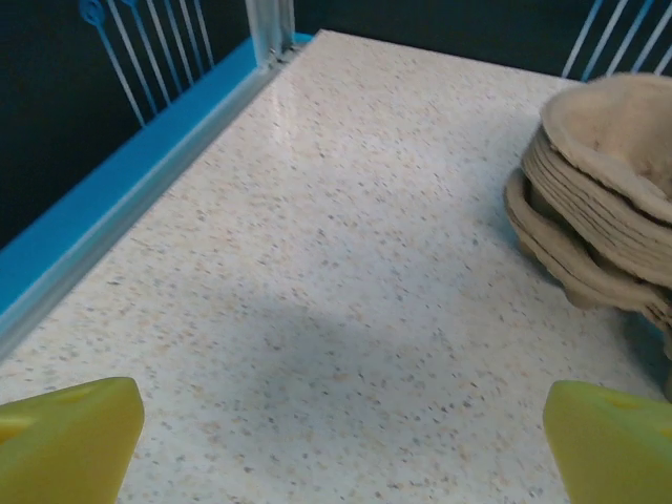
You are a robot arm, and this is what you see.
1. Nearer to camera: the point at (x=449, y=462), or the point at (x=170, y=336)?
Going with the point at (x=449, y=462).
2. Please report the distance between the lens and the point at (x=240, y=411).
Depth: 205 millimetres.
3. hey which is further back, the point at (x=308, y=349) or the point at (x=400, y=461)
That would be the point at (x=308, y=349).
